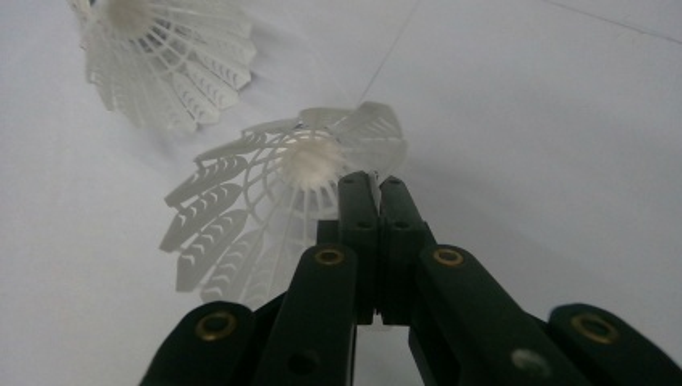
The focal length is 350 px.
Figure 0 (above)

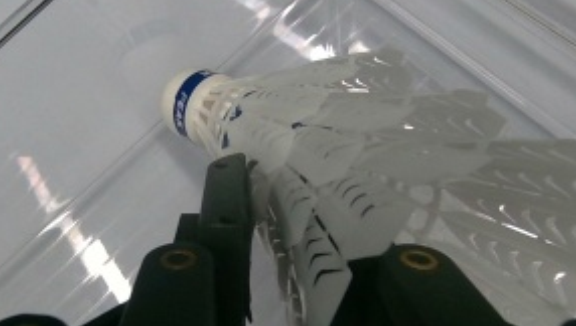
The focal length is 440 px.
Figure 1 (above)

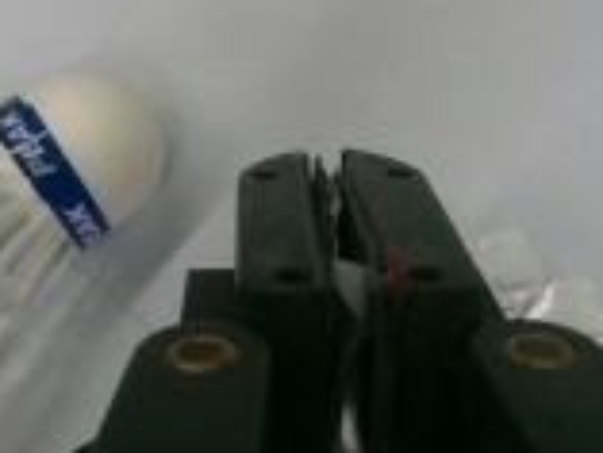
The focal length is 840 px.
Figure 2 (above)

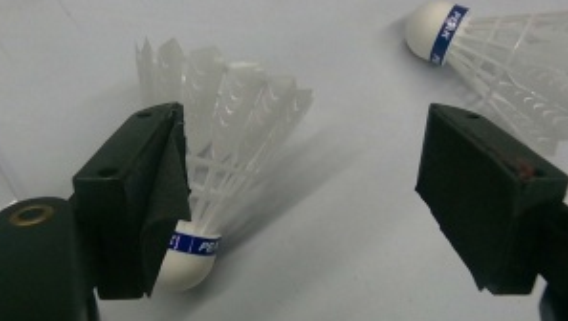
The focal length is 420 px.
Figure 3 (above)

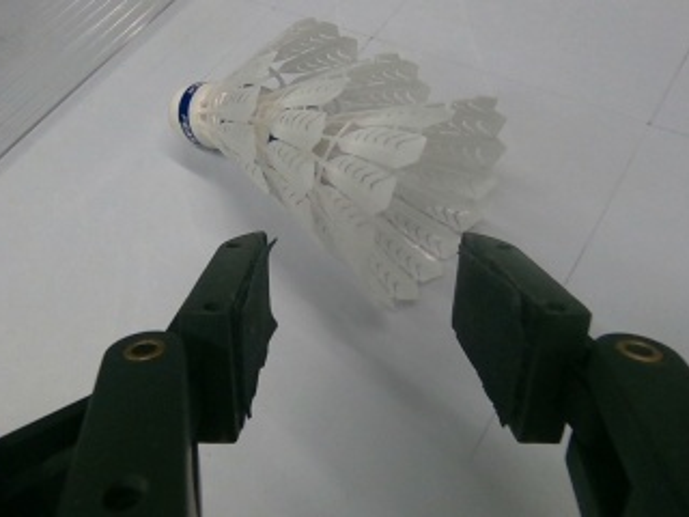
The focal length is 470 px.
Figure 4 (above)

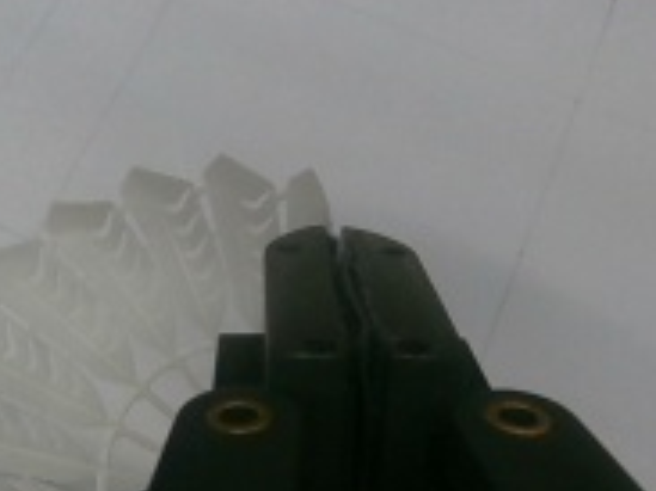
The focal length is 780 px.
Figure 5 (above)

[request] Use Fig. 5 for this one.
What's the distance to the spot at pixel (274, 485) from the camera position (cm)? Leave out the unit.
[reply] 6.3
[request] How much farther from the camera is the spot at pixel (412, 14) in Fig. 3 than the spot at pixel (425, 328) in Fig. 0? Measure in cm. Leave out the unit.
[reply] 13.1
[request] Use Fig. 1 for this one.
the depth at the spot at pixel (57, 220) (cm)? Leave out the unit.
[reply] 16.9
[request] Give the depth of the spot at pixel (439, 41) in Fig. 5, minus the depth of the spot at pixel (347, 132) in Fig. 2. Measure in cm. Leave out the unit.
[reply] 9.3
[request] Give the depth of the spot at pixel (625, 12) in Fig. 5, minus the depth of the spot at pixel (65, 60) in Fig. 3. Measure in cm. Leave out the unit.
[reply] 6.6
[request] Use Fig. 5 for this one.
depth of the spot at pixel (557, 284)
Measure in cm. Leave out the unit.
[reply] 21.3
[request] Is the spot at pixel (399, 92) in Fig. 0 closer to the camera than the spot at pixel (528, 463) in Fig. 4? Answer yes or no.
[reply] No.
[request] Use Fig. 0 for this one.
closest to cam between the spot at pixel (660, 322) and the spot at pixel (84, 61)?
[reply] spot at pixel (660, 322)
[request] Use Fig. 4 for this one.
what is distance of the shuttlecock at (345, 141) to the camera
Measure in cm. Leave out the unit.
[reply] 12.7
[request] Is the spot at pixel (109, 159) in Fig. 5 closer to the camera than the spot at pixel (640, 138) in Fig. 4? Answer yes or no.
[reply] No.
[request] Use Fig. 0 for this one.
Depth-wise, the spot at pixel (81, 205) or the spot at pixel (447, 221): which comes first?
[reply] spot at pixel (447, 221)
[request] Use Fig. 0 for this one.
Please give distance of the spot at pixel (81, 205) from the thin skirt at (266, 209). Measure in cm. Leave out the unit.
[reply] 9.2
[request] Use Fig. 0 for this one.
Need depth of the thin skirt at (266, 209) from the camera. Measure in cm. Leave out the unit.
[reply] 14.5
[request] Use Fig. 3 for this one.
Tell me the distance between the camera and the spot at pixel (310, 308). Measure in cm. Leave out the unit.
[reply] 15.7
